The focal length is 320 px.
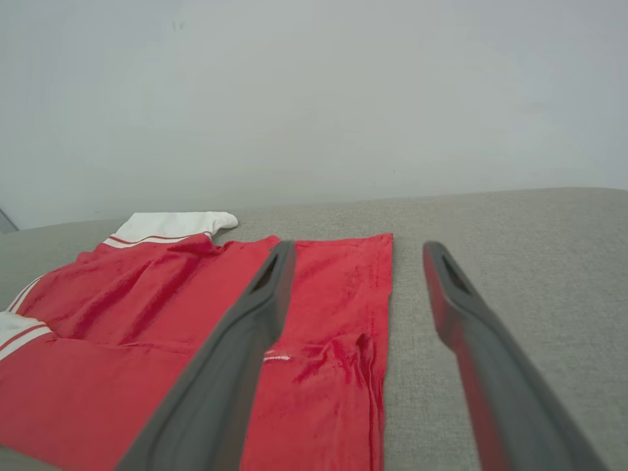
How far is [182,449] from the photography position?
0.179 ft

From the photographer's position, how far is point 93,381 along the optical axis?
0.886 feet

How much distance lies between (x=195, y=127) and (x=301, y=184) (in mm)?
217

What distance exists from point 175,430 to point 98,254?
433 millimetres

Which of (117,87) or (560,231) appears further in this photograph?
(117,87)

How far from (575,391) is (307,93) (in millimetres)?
515

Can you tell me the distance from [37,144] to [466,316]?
91.4cm

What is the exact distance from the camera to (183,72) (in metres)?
0.555

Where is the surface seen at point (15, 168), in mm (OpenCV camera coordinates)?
(-671, -151, 772)

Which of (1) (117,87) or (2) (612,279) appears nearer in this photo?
(2) (612,279)

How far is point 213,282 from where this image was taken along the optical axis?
341 mm

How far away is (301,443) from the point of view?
19.8cm

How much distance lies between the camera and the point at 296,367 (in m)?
0.237

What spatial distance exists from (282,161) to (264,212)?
0.175 metres

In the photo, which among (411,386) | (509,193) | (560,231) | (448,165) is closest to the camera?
(411,386)

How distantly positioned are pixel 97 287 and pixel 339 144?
16.03 inches

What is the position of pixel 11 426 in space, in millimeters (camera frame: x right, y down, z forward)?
(-230, 145, 257)

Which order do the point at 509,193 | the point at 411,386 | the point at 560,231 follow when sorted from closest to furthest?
the point at 411,386 < the point at 560,231 < the point at 509,193

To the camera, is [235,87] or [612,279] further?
[235,87]

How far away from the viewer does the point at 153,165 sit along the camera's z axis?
68.1cm

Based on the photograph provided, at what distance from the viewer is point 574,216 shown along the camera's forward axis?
12.81 inches

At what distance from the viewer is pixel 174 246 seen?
378mm

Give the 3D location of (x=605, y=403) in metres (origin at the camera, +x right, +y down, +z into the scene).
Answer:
(0.181, 0.106, 0.174)
